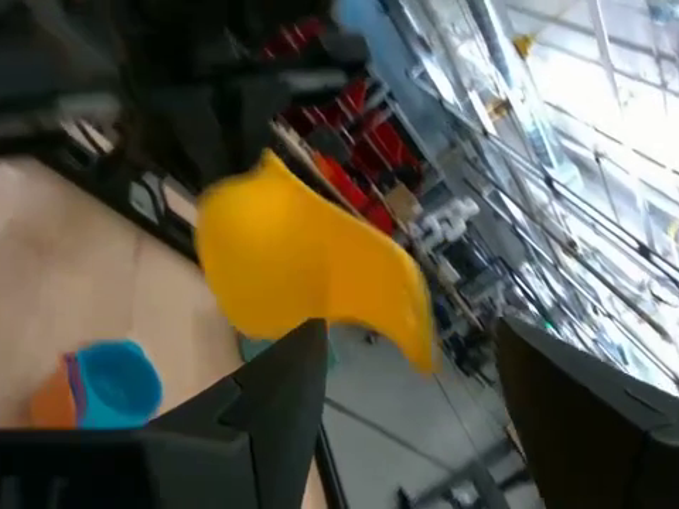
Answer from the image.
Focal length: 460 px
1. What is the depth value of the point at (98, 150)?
63.9 cm.
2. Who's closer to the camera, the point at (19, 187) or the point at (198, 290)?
The point at (19, 187).
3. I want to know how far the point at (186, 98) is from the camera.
19.3 cm.
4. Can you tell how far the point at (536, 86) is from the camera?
415.5 cm.
